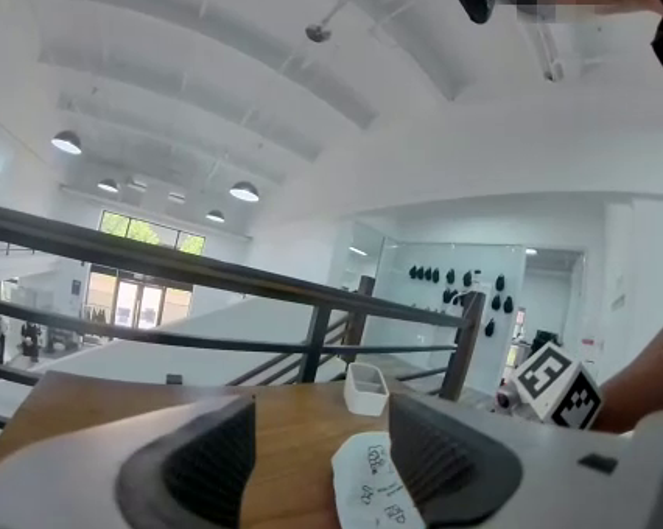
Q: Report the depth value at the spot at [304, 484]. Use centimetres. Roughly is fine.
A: 25 cm, roughly.
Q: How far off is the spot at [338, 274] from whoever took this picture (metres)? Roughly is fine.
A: Roughly 4.03 m from the viewpoint.
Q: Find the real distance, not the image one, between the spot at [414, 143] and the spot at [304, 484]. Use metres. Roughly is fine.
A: About 3.34 m.
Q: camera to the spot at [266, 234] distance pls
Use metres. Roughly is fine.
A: The depth is 5.98 m.
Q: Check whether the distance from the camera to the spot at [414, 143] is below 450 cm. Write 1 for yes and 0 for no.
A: 1
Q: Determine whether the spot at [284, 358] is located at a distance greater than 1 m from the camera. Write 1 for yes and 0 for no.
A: 1
